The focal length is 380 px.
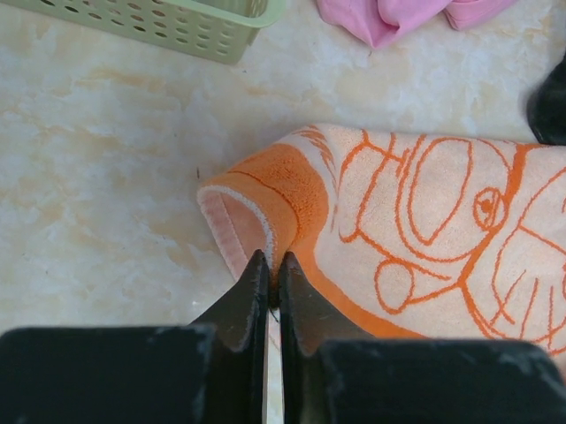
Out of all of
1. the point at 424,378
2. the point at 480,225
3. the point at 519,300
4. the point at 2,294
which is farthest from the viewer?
the point at 519,300

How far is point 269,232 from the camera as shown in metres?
0.150

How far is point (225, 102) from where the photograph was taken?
0.304m

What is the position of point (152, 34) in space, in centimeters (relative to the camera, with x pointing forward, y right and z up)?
(27.0, -9.4, 12.7)

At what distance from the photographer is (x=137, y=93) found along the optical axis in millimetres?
285

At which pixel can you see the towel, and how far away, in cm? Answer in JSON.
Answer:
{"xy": [460, 203], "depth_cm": 33.8}

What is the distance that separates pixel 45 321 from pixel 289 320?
25.2 cm

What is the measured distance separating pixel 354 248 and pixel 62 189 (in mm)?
226

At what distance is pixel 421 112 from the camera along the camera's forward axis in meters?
0.352

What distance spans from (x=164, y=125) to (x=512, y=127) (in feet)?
1.088

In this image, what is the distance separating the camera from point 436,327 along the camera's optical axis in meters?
0.345

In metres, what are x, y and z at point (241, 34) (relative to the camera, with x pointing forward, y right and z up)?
(0.246, -0.027, 0.116)

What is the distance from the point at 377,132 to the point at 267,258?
212 millimetres

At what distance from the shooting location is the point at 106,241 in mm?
276

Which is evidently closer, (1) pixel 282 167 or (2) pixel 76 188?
(1) pixel 282 167

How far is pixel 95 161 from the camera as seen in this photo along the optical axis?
0.905 ft

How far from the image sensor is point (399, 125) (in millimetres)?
346

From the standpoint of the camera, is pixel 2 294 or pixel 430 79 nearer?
pixel 2 294
